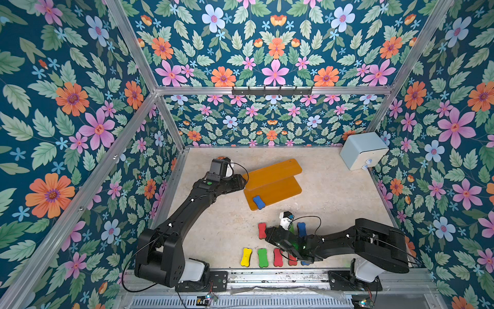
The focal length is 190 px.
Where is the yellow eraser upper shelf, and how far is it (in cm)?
(247, 252), 81.2 cm
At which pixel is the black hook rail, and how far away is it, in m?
(249, 92), 0.936 m
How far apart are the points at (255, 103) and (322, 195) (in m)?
0.614
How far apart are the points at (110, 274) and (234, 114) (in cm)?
89.4
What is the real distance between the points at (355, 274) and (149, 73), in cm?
118.6
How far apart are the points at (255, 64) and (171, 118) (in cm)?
57.7
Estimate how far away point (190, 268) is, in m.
0.570
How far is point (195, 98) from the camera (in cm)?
100.5
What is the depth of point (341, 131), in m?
1.182
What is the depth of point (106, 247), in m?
0.694
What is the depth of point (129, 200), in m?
0.814
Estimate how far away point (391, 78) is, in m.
0.929
